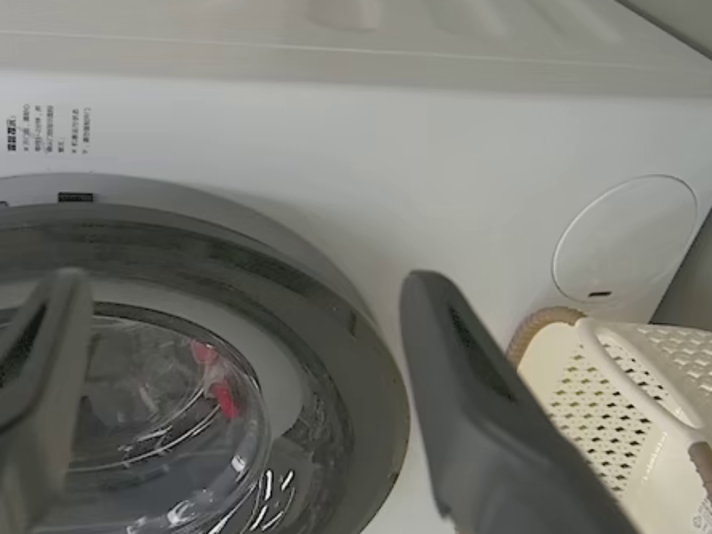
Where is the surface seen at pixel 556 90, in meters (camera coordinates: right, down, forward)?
(0.122, -0.112, 0.515)

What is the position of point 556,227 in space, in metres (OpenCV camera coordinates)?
(0.135, -0.028, 0.577)

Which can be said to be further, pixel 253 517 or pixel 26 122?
pixel 253 517

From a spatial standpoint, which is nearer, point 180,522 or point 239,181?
point 239,181

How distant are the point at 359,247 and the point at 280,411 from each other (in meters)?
0.163

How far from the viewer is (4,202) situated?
0.414 meters

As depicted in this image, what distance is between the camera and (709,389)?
52.0cm

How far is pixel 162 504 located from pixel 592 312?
40.3 cm

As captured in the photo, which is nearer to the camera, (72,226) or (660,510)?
(72,226)

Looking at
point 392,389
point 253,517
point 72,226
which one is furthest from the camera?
point 253,517

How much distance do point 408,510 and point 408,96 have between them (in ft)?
1.369

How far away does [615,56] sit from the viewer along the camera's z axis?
23.02 inches

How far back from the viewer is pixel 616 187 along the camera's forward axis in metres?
0.570

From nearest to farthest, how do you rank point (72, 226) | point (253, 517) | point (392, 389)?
point (72, 226) → point (392, 389) → point (253, 517)

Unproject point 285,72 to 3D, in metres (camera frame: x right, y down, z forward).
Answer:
(-0.043, -0.115, 0.459)

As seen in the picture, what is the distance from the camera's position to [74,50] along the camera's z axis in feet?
1.397

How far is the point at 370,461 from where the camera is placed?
62.0 cm

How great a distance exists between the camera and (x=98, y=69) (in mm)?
416

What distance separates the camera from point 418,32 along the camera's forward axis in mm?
558

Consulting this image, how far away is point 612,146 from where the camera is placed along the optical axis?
54.5cm

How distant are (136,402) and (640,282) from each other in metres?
0.416

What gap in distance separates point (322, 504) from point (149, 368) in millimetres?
180

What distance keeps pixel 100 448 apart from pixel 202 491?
3.91 inches
